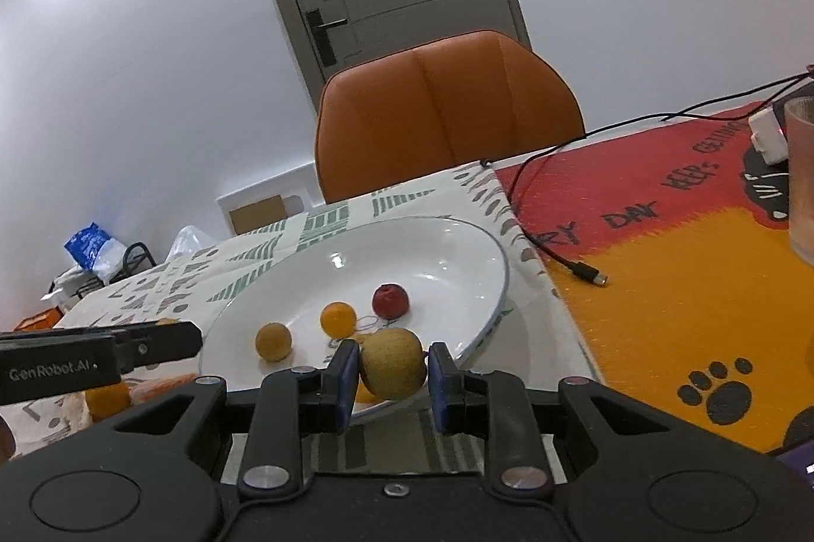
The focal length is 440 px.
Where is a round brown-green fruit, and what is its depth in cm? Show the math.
Location: (393, 356)
Endpoints: (390, 328), (395, 400)
Size in pixels = √((395 - 390)² + (400 - 328)²) = 72 px
Physical size ≈ 2.2 cm
Depth = focal length · physical size / size in pixels = 440 · 2.2 / 72 = 13.4 cm
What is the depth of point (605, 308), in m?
0.25
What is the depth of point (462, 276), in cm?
29.0
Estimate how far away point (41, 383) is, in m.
0.11
